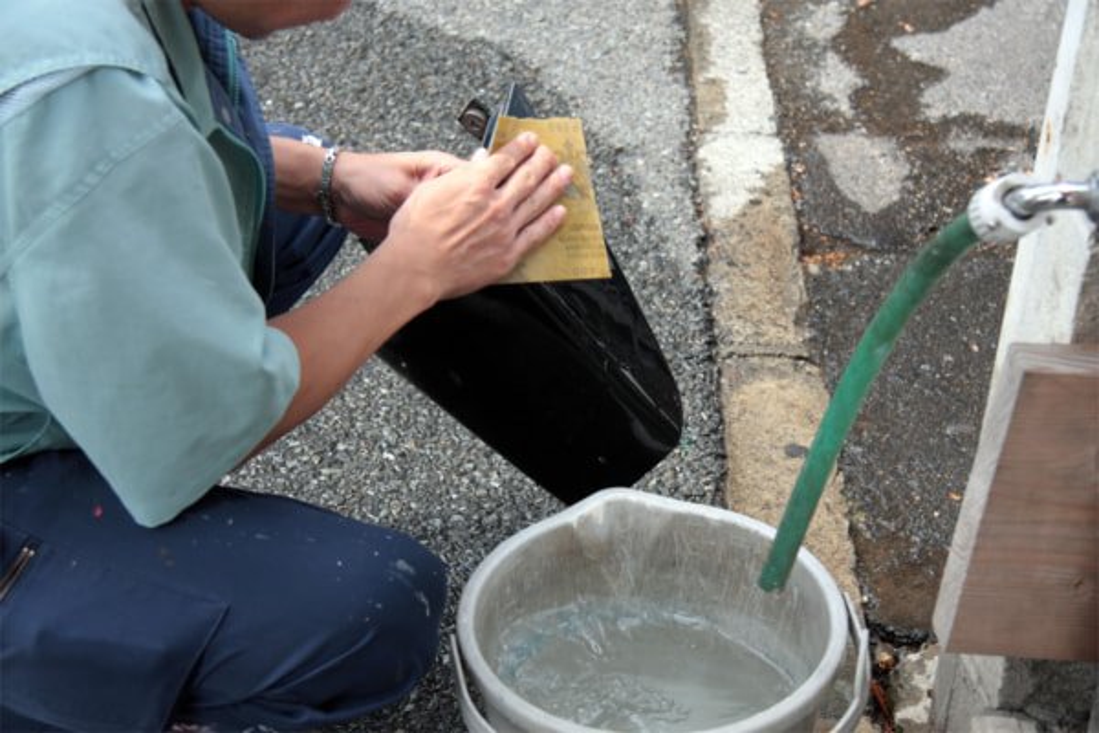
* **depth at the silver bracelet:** 1.39 m
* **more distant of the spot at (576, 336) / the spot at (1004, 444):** the spot at (576, 336)
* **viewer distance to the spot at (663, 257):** 1.87 m
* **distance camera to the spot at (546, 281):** 1.26 m
